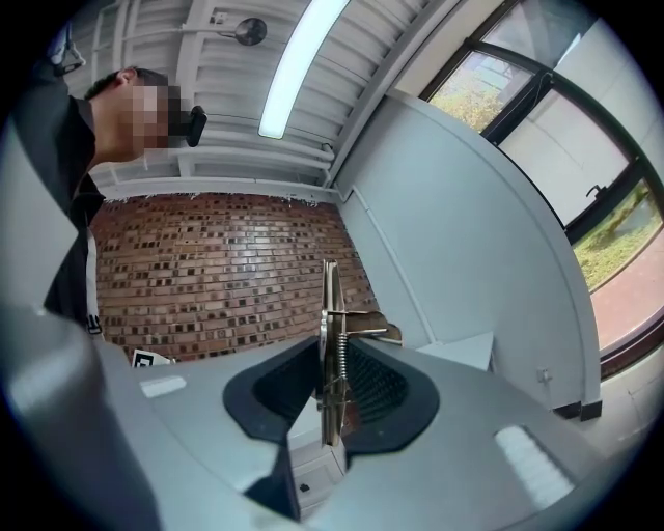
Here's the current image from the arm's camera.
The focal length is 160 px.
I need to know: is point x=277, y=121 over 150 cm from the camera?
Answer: no
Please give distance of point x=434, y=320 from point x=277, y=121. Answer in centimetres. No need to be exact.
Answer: 183
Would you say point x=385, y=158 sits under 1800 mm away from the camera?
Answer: yes
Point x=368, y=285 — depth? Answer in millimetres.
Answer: 1466
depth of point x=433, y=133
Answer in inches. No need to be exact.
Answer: 32
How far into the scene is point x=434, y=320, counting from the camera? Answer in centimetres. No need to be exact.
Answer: 94
